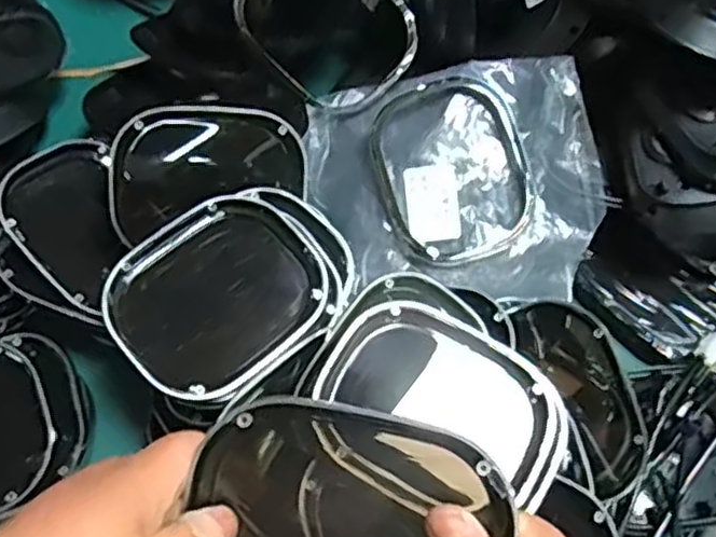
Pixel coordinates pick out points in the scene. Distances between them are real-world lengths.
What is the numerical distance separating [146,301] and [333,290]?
12.8cm

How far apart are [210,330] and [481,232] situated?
0.753 feet

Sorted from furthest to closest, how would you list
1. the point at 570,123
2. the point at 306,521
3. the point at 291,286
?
the point at 570,123, the point at 291,286, the point at 306,521

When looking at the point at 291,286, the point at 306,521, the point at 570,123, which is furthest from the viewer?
the point at 570,123

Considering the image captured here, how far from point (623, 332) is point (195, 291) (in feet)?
1.125

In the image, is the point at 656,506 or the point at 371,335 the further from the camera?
the point at 656,506

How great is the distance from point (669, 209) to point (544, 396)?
188 millimetres

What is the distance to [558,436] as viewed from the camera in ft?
1.550

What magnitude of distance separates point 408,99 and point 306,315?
0.682 feet

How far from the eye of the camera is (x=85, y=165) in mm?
580

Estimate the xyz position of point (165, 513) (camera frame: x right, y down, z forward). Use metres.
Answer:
(-0.079, 0.100, 0.303)

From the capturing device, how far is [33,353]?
53.6 centimetres

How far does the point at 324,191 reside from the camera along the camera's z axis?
2.062 ft

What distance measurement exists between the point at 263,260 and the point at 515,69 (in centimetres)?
25.5

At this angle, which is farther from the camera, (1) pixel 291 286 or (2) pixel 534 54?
(2) pixel 534 54

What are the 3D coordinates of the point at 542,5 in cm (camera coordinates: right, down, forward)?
(14.3, -20.3, 58.4)

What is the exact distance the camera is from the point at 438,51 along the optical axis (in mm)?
593

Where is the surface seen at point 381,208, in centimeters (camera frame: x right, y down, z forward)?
(1.8, -4.8, 59.9)

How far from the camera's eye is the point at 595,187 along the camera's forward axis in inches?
23.10

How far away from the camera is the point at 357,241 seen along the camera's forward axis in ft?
2.000

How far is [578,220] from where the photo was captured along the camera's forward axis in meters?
0.586

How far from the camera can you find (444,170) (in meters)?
0.596

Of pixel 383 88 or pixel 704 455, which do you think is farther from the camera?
pixel 383 88
